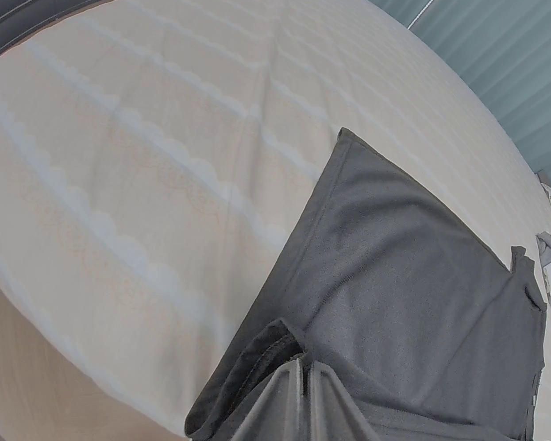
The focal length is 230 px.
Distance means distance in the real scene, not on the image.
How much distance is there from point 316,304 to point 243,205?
0.090 m

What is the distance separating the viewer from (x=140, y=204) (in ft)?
0.489

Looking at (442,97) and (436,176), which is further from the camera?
(442,97)

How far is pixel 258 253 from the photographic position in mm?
161

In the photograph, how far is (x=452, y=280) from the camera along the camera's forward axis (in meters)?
0.206

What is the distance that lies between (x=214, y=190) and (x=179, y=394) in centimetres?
13.9

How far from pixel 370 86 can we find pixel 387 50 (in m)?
0.288

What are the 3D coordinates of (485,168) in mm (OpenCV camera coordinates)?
(484, -139, 404)

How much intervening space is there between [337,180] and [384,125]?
15.5 centimetres

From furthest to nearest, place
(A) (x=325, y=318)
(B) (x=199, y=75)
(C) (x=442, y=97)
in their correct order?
(C) (x=442, y=97)
(B) (x=199, y=75)
(A) (x=325, y=318)

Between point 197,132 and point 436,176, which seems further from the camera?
point 436,176

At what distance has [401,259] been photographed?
0.193 meters

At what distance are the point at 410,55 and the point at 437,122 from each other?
1.232ft

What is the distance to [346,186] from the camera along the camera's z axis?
0.208m

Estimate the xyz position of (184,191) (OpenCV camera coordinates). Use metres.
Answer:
(-0.065, -0.022, 0.162)

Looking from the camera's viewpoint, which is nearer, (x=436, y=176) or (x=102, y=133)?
(x=102, y=133)

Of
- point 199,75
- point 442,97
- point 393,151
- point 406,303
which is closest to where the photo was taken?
point 406,303

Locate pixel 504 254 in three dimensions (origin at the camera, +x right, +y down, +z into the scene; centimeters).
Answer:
(40.9, 4.9, 28.9)

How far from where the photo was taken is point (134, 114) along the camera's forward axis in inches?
6.93

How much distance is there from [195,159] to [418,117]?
38.1 centimetres

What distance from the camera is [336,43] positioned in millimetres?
367

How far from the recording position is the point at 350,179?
213mm

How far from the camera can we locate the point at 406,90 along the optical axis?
38.3 centimetres
